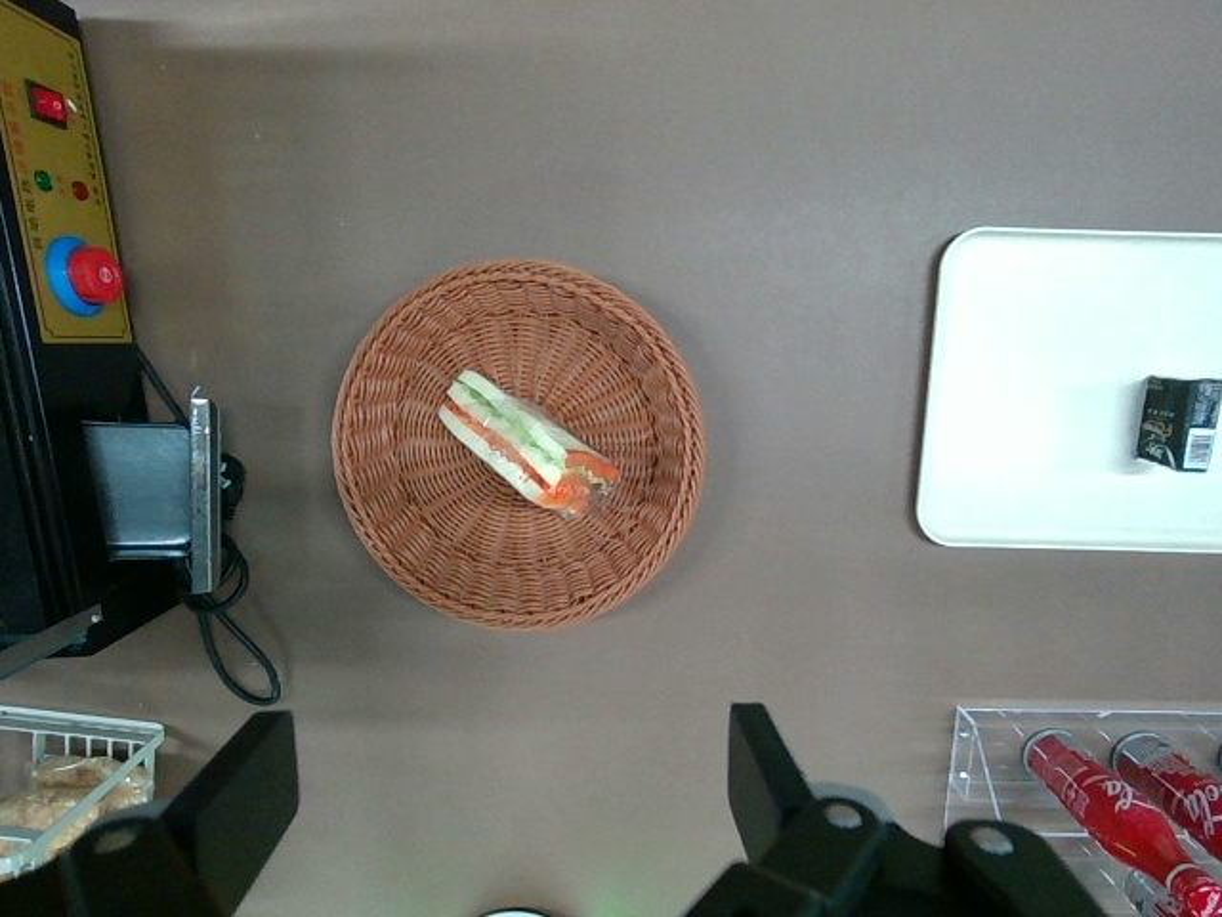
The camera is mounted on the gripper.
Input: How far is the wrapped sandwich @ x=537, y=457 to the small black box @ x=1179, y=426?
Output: approximately 51.3cm
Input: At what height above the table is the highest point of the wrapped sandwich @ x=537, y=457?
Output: approximately 13.1cm
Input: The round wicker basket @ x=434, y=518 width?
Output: approximately 28.9cm
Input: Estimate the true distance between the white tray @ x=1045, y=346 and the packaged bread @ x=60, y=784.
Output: approximately 92.3cm
